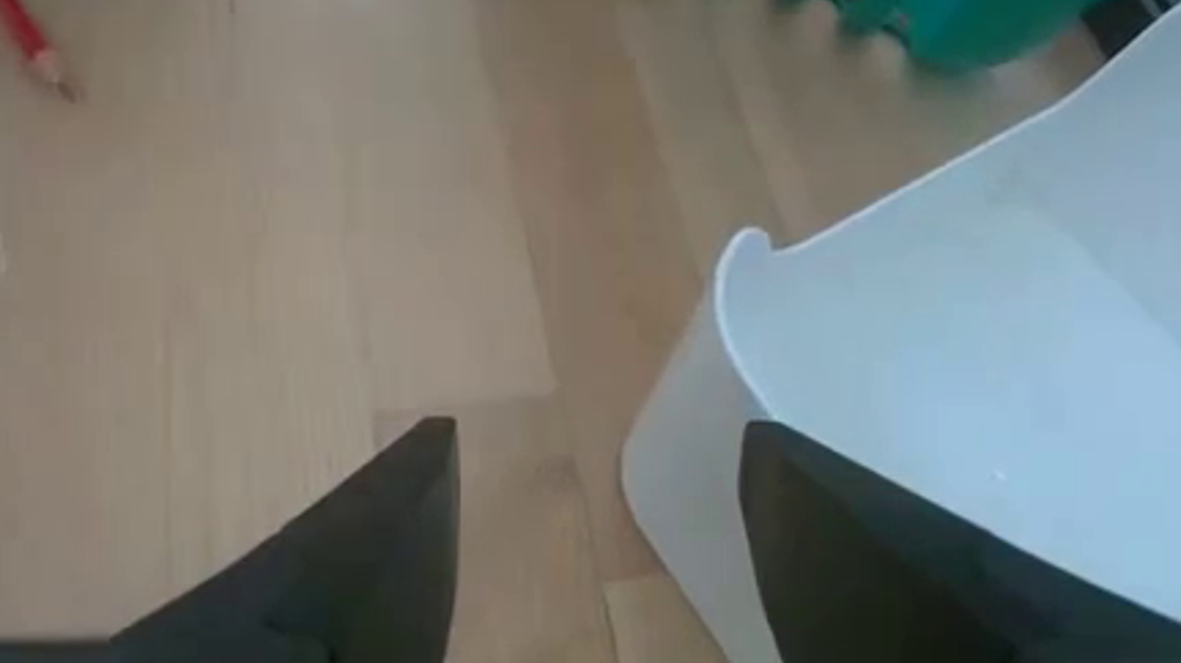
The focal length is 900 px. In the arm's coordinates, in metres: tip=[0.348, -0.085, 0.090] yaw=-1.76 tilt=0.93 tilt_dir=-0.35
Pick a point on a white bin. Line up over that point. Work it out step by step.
White bin: pixel (1067, 335)
Going straight down, the gripper lands at: (457, 653)
Gap right in the image ≈ 0.179 m
Gap up in the image ≈ 0.095 m
Image right, in the arm's axes = (cos(yaw), sin(yaw)) = (cos(-1.76), sin(-1.76)) = (-0.188, -0.982)
Image up, in the arm's axes = (-sin(yaw), cos(yaw)) = (0.982, -0.188)
Move = gap right · image right + gap up · image up = 0.179 · (-0.188, -0.982) + 0.095 · (0.982, -0.188) = (0.060, -0.194) m
Target = tip + move = (0.348, -0.085) + (0.060, -0.194) = (0.408, -0.279) m
Length of the move = √(0.060² + (-0.194)²) = 0.203 m
Lined up already (within 0.02 m)? 0.203 ≥ 0.02, so no
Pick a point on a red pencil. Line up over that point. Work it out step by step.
Red pencil: pixel (20, 26)
Going straight down, the gripper lands at: (457, 653)
Gap right in the image ≈ -0.128 m
Gap up in the image ≈ 0.157 m
Image right, in the arm's axes = (cos(yaw), sin(yaw)) = (cos(-1.76), sin(-1.76)) = (-0.188, -0.982)
Image up, in the arm's axes = (-sin(yaw), cos(yaw)) = (0.982, -0.188)
Move = gap right · image right + gap up · image up = -0.128 · (-0.188, -0.982) + 0.157 · (0.982, -0.188) = (0.178, 0.096) m
Target = tip + move = (0.348, -0.085) + (0.178, 0.096) = (0.526, 0.011) m
Length of the move = √(0.178² + 0.096²) = 0.202 m
Lined up already (within 0.02 m)? 0.202 ≥ 0.02, so no
